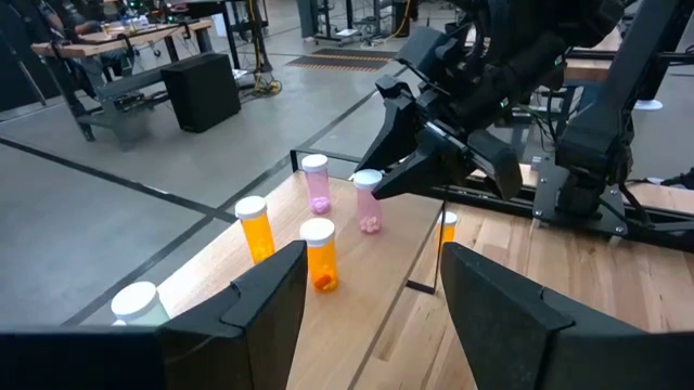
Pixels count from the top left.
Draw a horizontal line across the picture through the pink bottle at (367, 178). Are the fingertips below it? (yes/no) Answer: Yes.
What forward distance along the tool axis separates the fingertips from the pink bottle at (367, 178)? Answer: ~21.3cm.
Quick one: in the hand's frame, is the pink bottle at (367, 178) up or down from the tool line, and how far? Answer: Down 3.8cm.
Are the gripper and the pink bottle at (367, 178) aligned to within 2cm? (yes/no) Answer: No.
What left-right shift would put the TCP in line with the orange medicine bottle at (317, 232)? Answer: Left 3.5cm.
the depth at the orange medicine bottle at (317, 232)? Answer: ~26.7cm.
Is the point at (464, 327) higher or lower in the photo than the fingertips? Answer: Lower.
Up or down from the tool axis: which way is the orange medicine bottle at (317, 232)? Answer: Down.
